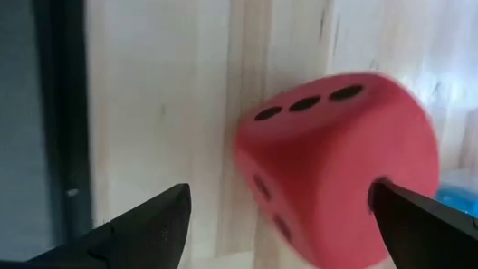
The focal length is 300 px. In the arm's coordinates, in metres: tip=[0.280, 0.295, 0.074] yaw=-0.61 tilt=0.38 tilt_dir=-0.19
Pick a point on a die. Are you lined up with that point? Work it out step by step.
Die: pixel (336, 168)
Where the gripper would land: (269, 182)
Offset right in the picture: about 0.022 m
Offset up in the picture: about 0.008 m
Picture right, in the arm's axes = (cos(yaw), sin(yaw)) = (cos(-0.61), sin(-0.61)) = (0.820, -0.573)
Picture up, in the arm's axes = (-sin(yaw), cos(yaw)) = (0.573, 0.820)
Move = offset right * picture right + offset up * picture up = 0.022 * (0.820, -0.573) + 0.008 * (0.573, 0.820) = (0.023, -0.006) m
New position = tip + move = (0.280, 0.295) + (0.023, -0.006) = (0.303, 0.289) m
Length of the move = sqrt(0.023^2 + (-0.006)^2) = 0.024 m
Lined up (within 0.02 m)? 0.024 >= 0.02, so no
